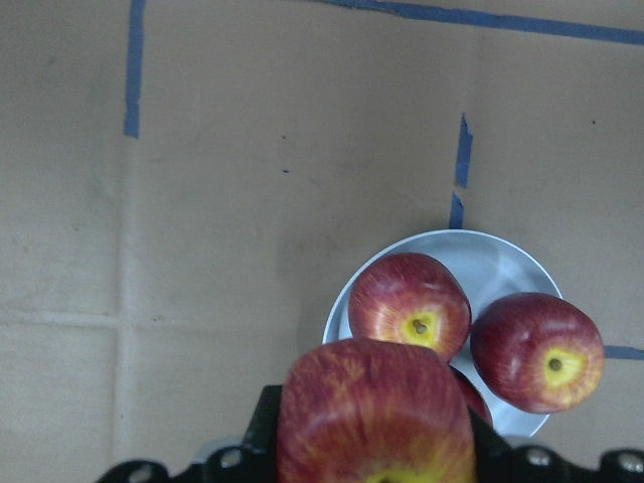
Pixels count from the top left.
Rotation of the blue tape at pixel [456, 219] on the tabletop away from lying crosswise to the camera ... 89 degrees
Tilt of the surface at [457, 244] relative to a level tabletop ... 31 degrees
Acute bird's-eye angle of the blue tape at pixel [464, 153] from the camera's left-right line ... 86 degrees
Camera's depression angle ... 82 degrees
